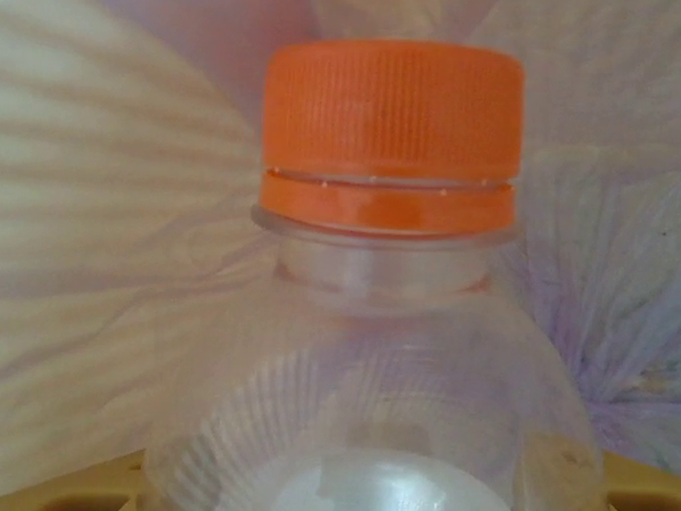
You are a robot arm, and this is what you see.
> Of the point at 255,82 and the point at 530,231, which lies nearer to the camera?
the point at 530,231
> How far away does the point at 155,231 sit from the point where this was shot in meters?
0.327m
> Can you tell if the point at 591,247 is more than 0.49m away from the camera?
nope
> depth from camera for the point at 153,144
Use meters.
0.323m
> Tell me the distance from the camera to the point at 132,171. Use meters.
0.327m
